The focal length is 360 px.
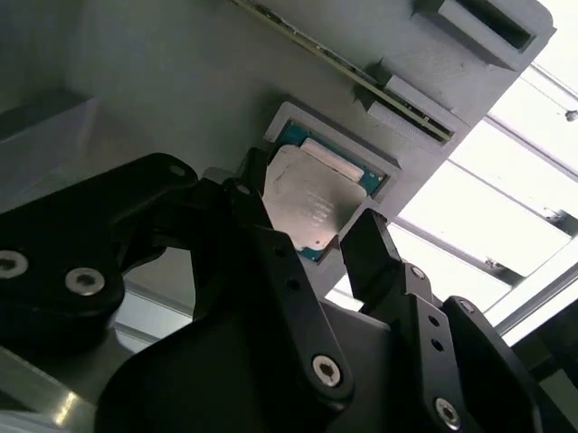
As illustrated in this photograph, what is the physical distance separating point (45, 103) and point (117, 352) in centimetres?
11.4

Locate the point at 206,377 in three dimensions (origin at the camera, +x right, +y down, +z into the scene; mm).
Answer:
(-14, 28, 62)

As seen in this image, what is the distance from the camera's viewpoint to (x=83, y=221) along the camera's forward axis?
74mm

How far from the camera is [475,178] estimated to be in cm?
16.8

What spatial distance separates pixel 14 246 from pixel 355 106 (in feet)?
0.407

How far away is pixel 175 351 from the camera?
0.208 ft

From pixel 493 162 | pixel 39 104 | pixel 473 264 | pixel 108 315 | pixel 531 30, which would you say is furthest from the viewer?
pixel 473 264

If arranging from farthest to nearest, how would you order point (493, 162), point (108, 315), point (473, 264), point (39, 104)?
point (473, 264)
point (493, 162)
point (39, 104)
point (108, 315)

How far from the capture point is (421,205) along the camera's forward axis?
6.94 inches

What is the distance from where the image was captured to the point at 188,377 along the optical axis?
0.198 ft

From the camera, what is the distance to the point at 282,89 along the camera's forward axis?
144 mm

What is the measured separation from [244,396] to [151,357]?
1.7 cm

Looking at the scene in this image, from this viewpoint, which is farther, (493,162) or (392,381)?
(493,162)

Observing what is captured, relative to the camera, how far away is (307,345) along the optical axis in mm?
66

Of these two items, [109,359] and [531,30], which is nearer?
[109,359]

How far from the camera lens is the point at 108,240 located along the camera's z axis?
7.3 centimetres

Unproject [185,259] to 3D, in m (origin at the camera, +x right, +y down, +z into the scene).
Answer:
(-0.055, 0.023, 0.193)

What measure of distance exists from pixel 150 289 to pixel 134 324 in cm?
3.4

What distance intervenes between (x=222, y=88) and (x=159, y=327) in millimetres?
161

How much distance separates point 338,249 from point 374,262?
38 millimetres

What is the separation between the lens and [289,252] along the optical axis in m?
0.091

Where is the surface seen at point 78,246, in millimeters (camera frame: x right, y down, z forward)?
(-41, 6, 68)

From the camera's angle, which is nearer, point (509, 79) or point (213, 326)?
point (213, 326)
